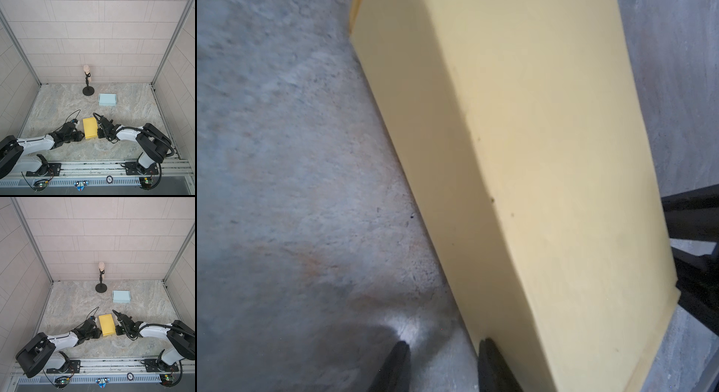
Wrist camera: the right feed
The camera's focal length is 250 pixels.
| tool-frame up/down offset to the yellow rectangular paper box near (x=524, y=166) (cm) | 6 up |
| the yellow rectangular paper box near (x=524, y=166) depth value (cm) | 8 |
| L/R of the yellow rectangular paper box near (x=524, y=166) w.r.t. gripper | right |
